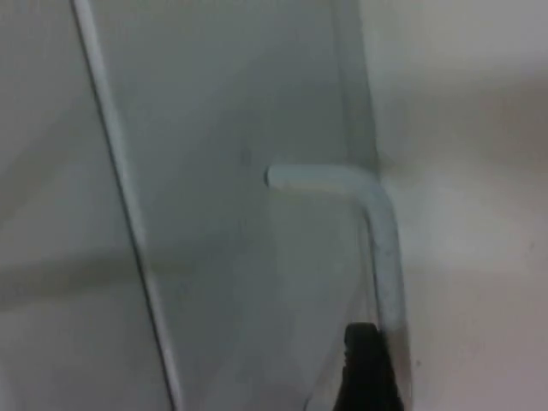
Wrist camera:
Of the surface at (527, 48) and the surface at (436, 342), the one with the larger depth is the surface at (436, 342).
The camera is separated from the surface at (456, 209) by 156mm.
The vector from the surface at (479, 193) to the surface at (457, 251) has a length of 19mm.
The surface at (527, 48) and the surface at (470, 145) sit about 29mm from each other.
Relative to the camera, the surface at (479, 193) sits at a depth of 151mm.
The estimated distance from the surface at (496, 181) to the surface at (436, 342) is 59mm.
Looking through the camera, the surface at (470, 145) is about 148mm away.
